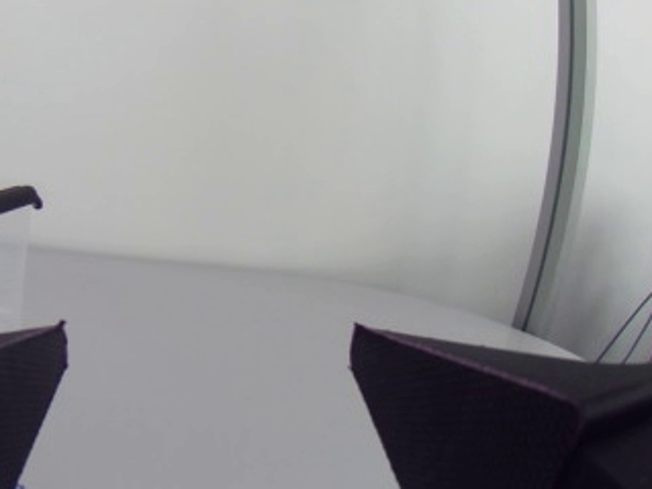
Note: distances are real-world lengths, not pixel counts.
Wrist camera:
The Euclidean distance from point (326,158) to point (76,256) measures 459 millimetres.
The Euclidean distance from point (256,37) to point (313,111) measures 158 millimetres.
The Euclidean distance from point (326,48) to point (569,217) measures 488 millimetres.
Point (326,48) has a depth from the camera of 747 millimetres.
